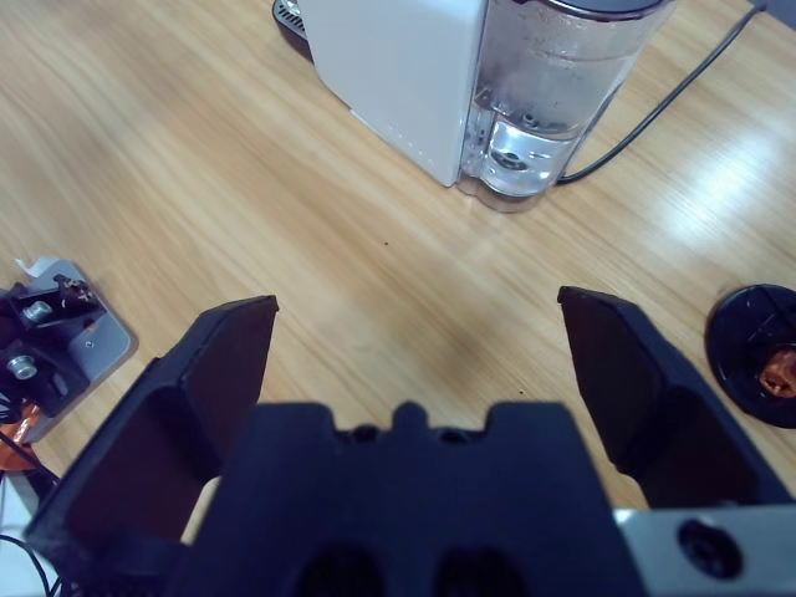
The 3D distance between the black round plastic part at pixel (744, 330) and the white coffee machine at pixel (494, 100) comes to 0.252 m.
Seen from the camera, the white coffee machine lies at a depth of 0.229 m.
